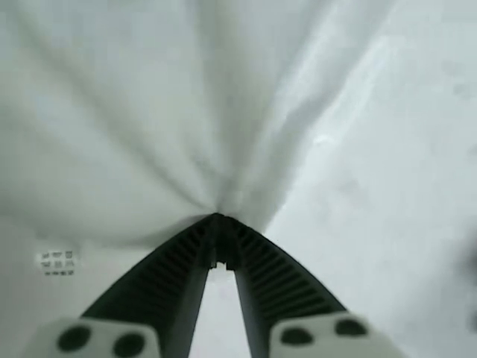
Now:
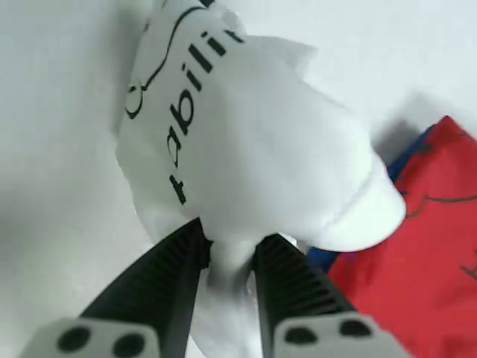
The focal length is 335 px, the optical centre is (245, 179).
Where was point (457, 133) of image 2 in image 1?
out of view
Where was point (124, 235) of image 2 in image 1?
[166, 204]
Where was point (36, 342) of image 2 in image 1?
on the gripper
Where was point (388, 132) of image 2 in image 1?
out of view
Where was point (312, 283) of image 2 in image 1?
on the gripper
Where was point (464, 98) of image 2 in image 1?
out of view
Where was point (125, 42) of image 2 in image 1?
out of view
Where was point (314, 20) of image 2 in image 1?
out of view
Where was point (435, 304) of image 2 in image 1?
out of view
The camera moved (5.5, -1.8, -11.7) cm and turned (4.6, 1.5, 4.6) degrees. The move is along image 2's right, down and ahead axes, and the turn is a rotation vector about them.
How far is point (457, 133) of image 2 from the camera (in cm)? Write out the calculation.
Match in image 1: out of view, so can't triangulate
Depth ≈ 20.4 cm
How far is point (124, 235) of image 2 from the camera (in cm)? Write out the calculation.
Match in image 1: (166, 204)
Lens distortion: small
Corrected for the turn = (166, 204) rotated by (-4.6, -1.5, -4.6) degrees = (159, 238)
Parallax in x = 159 − 124 = 35 px
Pixels from centre = 159 − 245 = -86 px
Depth = (focal length × move right − pixels from centre × move ahead) ÷ parallax = (335 × 5.5 − (-86) × (-11.7)) ÷ 35 = (1842.5 − 1006.2) ÷ 35 = 836.3 ÷ 35 = 23.9 cm
